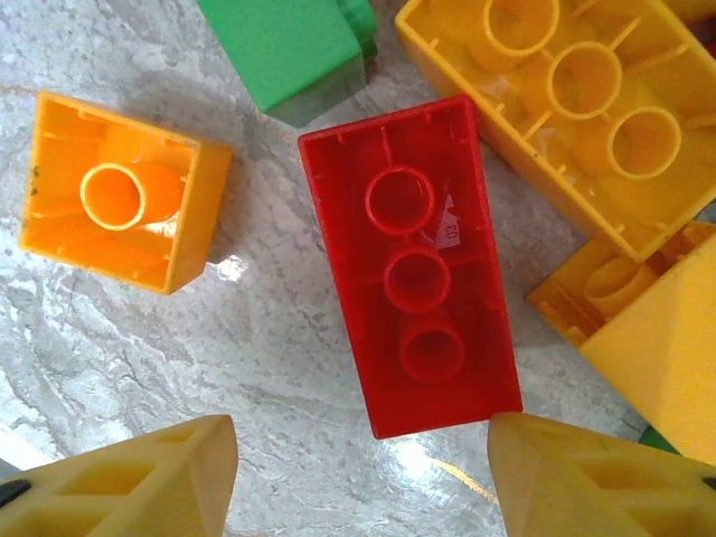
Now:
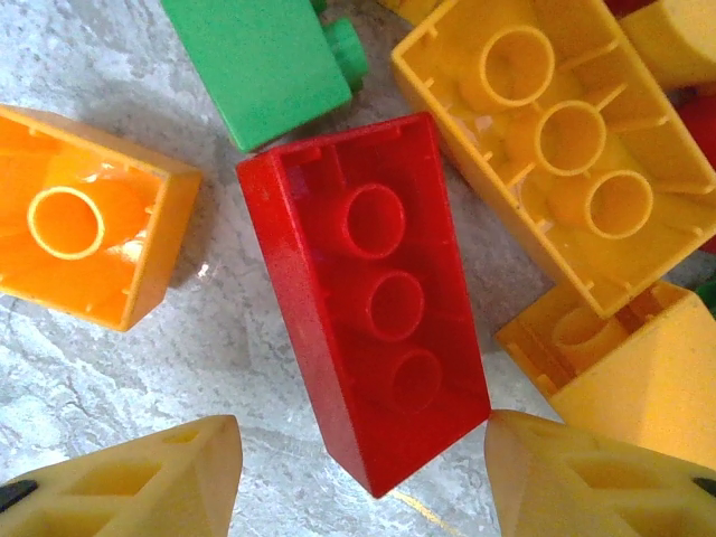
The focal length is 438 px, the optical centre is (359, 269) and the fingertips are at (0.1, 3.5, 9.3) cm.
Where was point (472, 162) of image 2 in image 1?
[488, 119]
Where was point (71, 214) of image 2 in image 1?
[116, 189]
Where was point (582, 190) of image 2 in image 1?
[603, 134]
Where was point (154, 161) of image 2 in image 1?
[187, 134]
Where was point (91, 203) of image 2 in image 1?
[133, 176]
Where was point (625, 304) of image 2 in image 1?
[661, 245]
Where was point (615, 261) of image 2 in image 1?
[646, 201]
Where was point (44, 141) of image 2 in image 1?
[92, 125]
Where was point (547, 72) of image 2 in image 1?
[552, 16]
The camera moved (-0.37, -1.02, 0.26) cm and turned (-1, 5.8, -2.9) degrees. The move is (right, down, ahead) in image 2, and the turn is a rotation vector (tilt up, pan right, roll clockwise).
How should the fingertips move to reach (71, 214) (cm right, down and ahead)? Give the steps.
In image 1: (116, 189)
Lens distortion: small
Without the rotation = (116, 189) rotated by (1, -5.8, 2.9) degrees = (58, 161)
Parallax in y = 161 - 214 = -53 px
Pixels from centre = 161 - 269 = -108 px
Depth = (focal length · move down - pixels from centre · move ahead) / parallax = (438 · (-1.02) - (-108) · 0.26) / (-53) = (-446.76 - (-28.08)) / (-53) = -418.68 / (-53) = 7.9 cm
Right of the camera = (x - centre x) · depth / focal length = (71 - 359) · 7.9 / 438 = -5.2 cm
Down from the camera = (y - centre y) · depth / focal length = (214 - 269) · 7.9 / 438 = -1.0 cm
Offset = (right, down, depth) - fingertips = (-5.2, -1.0, 7.9) - (0.1, 3.5, 9.3) = (-5.3, -4.5, -1.4) cm
Between the fingers? no
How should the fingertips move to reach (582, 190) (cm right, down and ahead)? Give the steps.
In image 1: (603, 134)
Lens distortion: small
Without the rotation = (603, 134) rotated by (1, -5.8, 2.9) degrees = (555, 143)
Parallax in y = 143 - 190 = -47 px
Pixels from centre = 143 - 269 = -126 px
Depth = (focal length · move down - pixels from centre · move ahead) / parallax = (438 · (-1.02) - (-126) · 0.26) / (-47) = (-446.76 - (-32.76)) / (-47) = -414 / (-47) = 8.8 cm
Right of the camera = (x - centre x) · depth / focal length = (582 - 359) · 8.8 / 438 = 4.5 cm
Down from the camera = (y - centre y) · depth / focal length = (190 - 269) · 8.8 / 438 = -1.6 cm
Offset = (right, down, depth) - fingertips = (4.5, -1.6, 8.8) - (0.1, 3.5, 9.3) = (4.4, -5.1, -0.5) cm
Between the fingers? no
